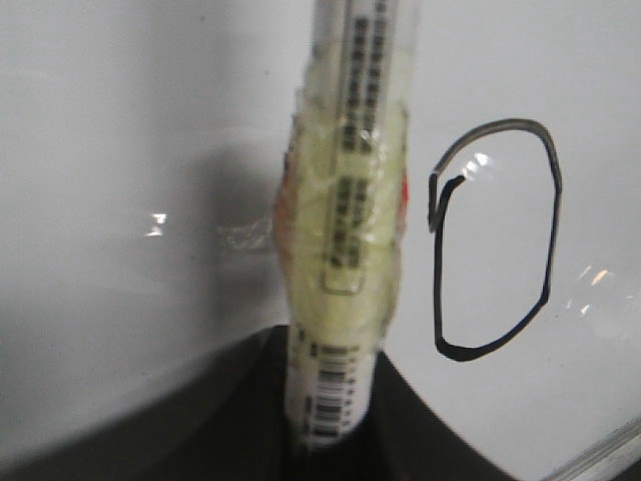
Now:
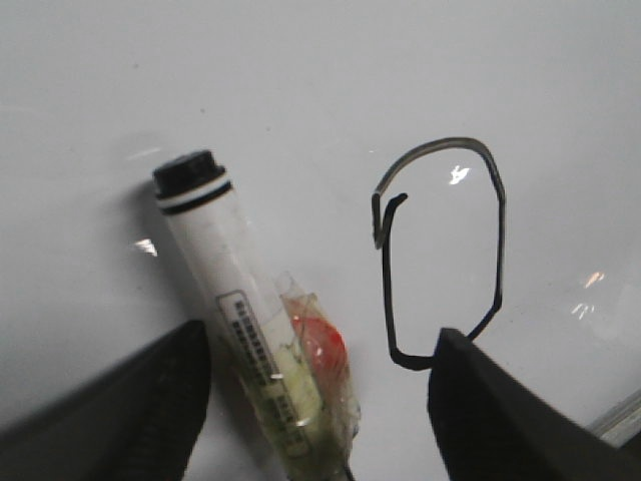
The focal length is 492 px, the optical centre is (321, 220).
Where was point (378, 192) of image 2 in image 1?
[436, 172]
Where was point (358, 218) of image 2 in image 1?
[414, 199]
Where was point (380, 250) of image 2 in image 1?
[433, 233]
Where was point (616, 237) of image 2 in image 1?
out of view
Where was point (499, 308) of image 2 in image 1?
[546, 301]
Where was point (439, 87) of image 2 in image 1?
[506, 64]
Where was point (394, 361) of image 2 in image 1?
[438, 350]
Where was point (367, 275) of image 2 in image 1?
[418, 259]
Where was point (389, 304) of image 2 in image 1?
[438, 291]
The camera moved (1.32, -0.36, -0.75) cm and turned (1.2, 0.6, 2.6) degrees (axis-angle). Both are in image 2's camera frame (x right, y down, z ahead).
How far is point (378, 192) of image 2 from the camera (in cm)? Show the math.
In image 1: (436, 172)
Lens distortion: small
Corrected for the turn = (436, 172) rotated by (-1.2, -0.6, -2.6) degrees = (428, 177)
Parallax in x = 428 - 378 = 50 px
Pixels from centre = 428 - 321 = 107 px
Depth = (focal length · move right - pixels from centre · move ahead) / parallax = (492 · 1.32 - 107 · (-0.75)) / 50 = (649.44 - (-80.25)) / 50 = 729.69 / 50 = 14.6 cm
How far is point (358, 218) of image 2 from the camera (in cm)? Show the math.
In image 1: (414, 199)
Lens distortion: small
Corrected for the turn = (414, 199) rotated by (-1.2, -0.6, -2.6) degrees = (408, 205)
Parallax in x = 408 - 358 = 50 px
Pixels from centre = 408 - 321 = 87 px
Depth = (focal length · move right - pixels from centre · move ahead) / parallax = (492 · 1.32 - 87 · (-0.75)) / 50 = (649.44 - (-65.25)) / 50 = 714.69 / 50 = 14.3 cm
